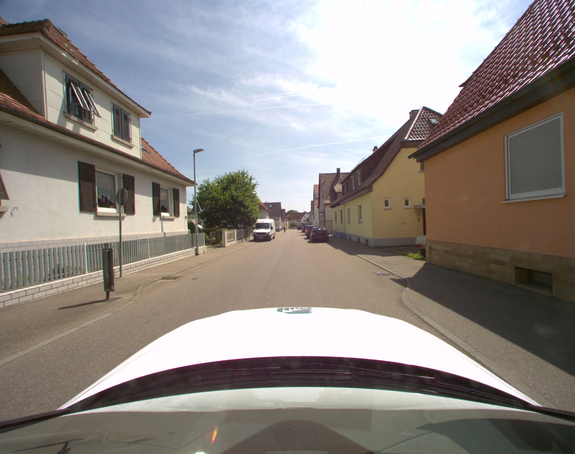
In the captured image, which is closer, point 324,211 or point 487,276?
point 487,276

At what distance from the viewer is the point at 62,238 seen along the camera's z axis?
6.65 m

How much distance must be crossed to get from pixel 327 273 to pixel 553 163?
17.5 feet

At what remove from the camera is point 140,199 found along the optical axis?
10.1 meters

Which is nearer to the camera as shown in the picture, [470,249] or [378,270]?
[470,249]

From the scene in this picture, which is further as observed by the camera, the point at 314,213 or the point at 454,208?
the point at 314,213

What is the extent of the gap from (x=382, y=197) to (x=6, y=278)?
14868 mm

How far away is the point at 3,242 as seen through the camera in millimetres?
5314

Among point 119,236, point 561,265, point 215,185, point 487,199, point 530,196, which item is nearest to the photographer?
point 561,265

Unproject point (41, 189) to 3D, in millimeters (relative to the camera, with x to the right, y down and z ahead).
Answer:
(-7157, -1019, 6151)

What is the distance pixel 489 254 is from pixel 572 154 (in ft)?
8.00

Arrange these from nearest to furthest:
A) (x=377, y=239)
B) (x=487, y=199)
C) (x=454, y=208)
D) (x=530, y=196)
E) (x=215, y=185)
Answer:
(x=530, y=196)
(x=487, y=199)
(x=454, y=208)
(x=377, y=239)
(x=215, y=185)

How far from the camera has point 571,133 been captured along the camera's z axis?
354cm

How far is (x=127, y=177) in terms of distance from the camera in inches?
364

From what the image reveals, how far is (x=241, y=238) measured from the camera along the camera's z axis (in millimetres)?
23864

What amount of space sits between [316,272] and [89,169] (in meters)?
8.65

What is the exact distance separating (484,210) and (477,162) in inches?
47.0

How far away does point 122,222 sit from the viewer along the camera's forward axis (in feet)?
29.5

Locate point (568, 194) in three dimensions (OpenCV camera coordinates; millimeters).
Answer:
(4679, -529, 3642)

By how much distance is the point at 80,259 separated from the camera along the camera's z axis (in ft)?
20.4

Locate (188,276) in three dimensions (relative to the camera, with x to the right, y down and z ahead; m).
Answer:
(-3.46, 1.69, 7.24)

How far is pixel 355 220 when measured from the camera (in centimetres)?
1741

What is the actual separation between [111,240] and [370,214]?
43.3ft
